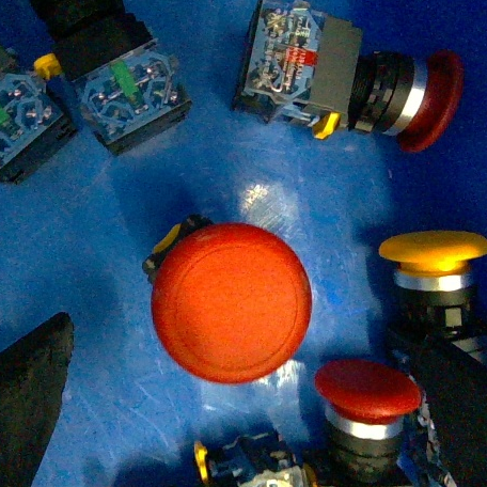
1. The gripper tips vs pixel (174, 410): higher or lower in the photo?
Higher.
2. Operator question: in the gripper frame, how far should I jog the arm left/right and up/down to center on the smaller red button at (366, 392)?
Right 4.8 cm; down 5.4 cm.
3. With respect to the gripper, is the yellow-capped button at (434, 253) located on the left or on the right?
Right.
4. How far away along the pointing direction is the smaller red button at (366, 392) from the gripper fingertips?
Approx. 2.7 cm.
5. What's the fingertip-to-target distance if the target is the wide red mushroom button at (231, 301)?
Approx. 0.9 cm.
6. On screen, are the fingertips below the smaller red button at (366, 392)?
No.
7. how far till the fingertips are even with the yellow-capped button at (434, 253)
Approx. 5.2 cm.
